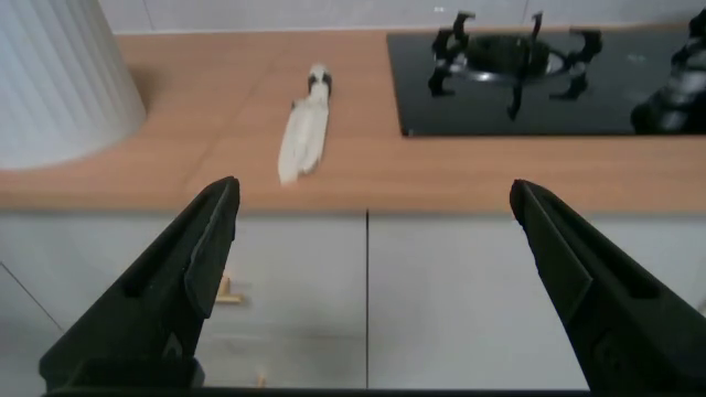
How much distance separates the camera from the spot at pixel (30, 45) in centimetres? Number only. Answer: 30.0
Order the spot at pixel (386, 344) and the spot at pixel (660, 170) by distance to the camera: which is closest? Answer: spot at pixel (660, 170)
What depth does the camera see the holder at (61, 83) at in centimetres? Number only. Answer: 32.5
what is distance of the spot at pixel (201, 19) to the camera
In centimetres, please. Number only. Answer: 80.4
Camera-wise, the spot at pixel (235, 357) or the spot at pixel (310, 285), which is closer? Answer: spot at pixel (310, 285)
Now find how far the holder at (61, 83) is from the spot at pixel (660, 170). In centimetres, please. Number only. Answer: 57.2
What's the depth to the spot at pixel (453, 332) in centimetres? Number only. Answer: 52.1
